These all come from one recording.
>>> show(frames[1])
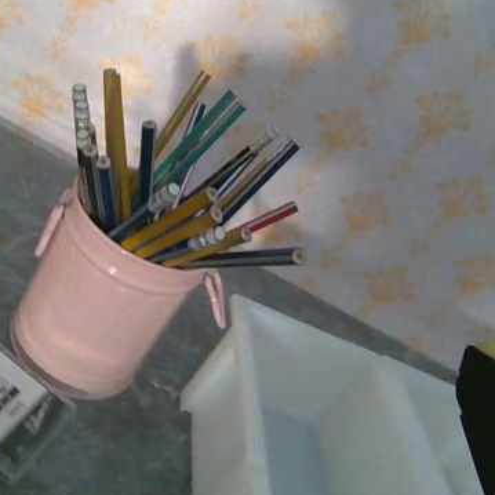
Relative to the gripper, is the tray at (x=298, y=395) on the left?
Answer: No
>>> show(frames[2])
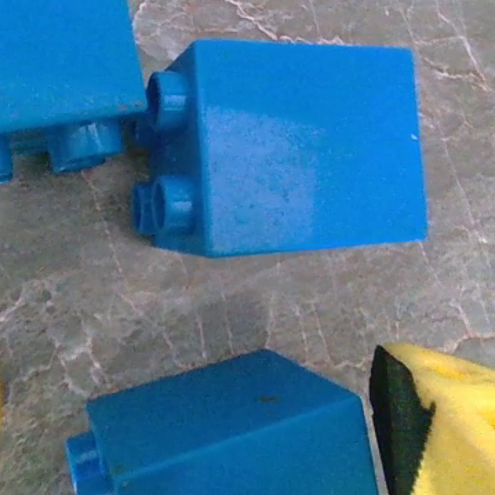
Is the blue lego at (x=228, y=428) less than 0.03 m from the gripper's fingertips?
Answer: Yes
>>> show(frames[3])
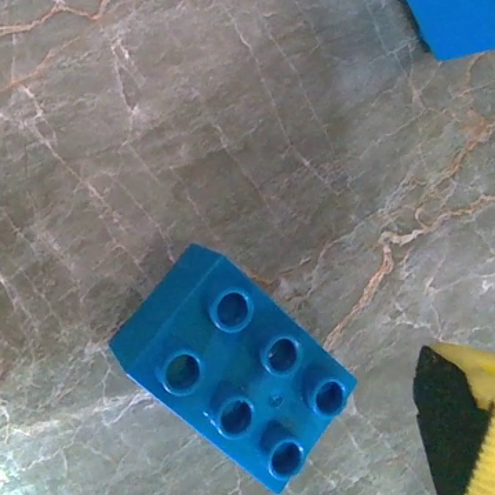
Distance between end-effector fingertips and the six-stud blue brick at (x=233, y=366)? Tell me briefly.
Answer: 0.024 m.
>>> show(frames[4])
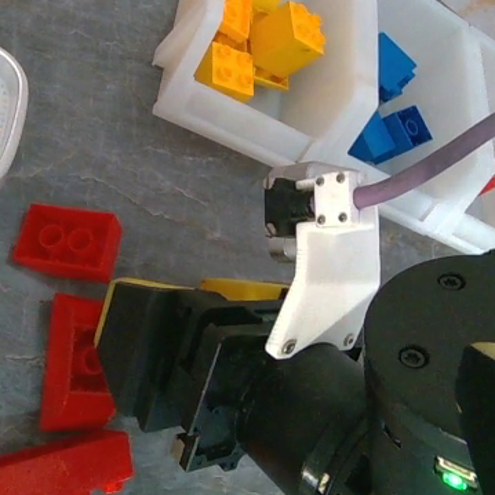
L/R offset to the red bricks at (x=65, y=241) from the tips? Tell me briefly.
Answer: Should be 0.063 m to the left.
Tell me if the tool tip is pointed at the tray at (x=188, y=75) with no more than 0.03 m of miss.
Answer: Yes
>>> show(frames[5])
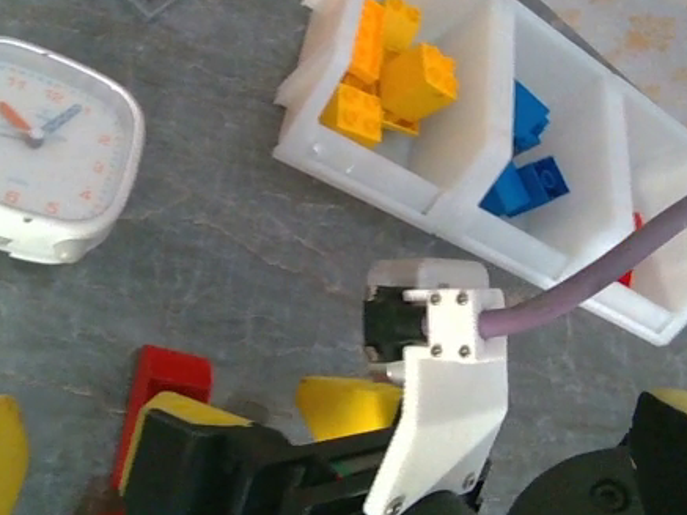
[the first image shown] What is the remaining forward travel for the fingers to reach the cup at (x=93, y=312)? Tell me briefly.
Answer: I'd say 0.166 m.
